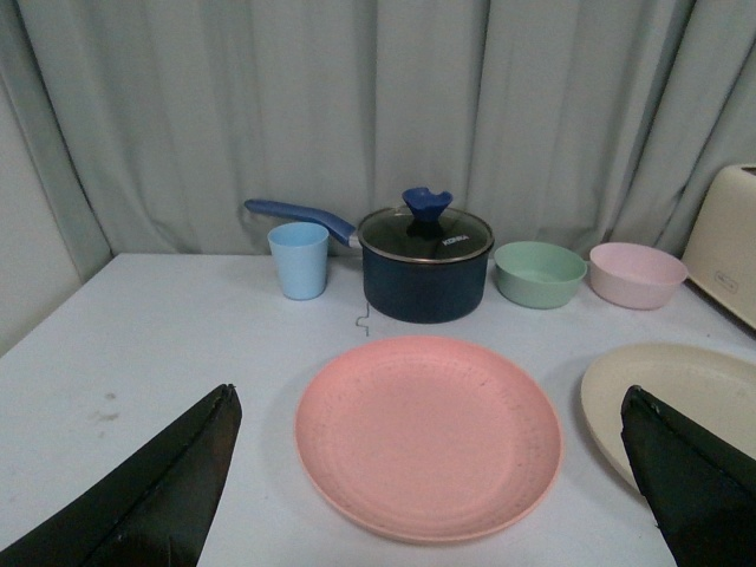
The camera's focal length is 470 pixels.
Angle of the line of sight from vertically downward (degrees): 59
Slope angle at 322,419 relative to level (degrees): 27
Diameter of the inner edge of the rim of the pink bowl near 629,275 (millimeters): 102
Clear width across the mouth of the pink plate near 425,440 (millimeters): 220
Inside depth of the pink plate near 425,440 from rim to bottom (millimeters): 26
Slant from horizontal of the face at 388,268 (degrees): 84
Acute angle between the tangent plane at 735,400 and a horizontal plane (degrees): 3
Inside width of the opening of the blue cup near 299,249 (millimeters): 66
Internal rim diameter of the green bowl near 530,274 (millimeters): 102
